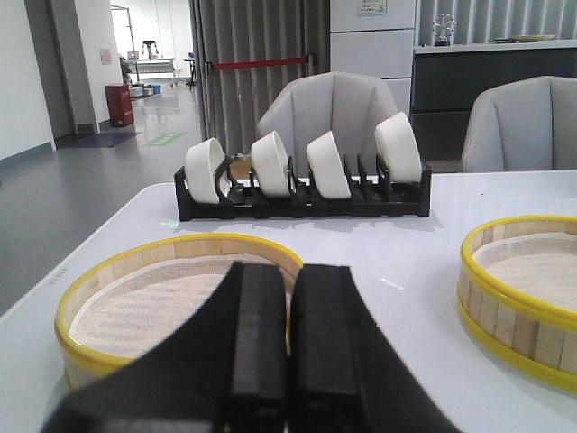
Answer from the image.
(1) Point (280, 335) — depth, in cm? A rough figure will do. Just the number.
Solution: 9
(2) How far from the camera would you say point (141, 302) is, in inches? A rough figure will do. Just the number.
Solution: 18
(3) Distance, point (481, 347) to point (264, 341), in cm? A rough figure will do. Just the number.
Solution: 38
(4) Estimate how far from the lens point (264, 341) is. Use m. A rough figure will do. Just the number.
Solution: 0.08
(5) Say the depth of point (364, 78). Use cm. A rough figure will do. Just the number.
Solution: 151
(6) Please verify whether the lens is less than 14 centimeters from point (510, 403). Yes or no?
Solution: no
